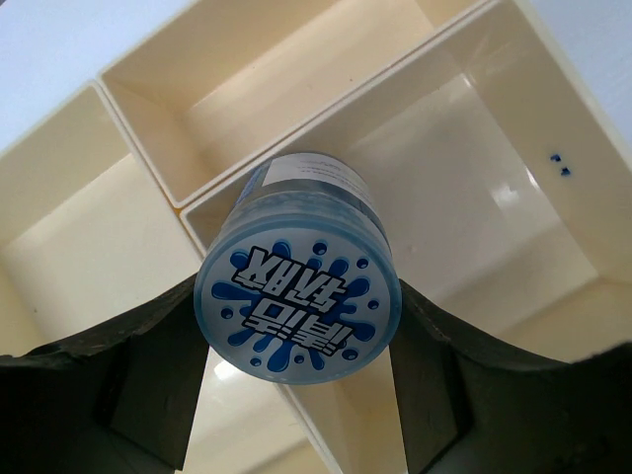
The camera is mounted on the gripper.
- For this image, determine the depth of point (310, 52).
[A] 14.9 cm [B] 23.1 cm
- B
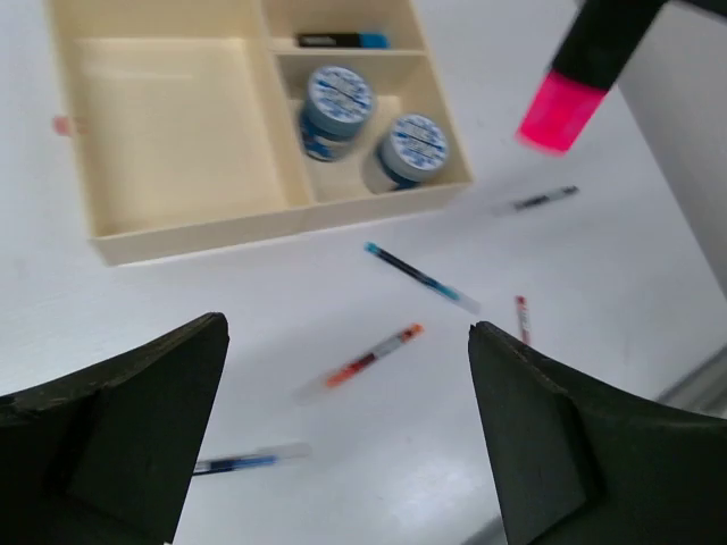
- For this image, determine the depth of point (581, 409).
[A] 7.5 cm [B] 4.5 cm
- A
